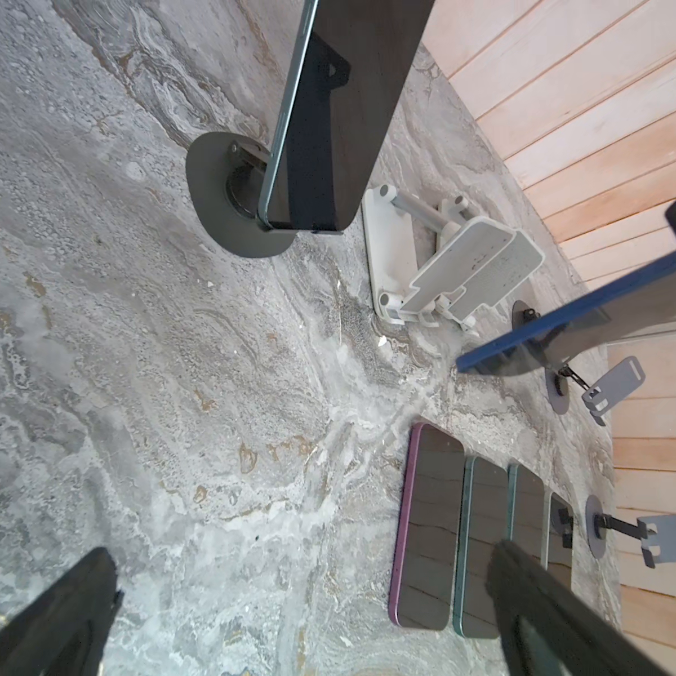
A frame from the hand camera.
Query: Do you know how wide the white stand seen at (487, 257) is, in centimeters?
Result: 12.6 centimeters
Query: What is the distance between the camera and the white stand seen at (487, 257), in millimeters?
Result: 301 millimeters
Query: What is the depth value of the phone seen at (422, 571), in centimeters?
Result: 30.4 centimeters
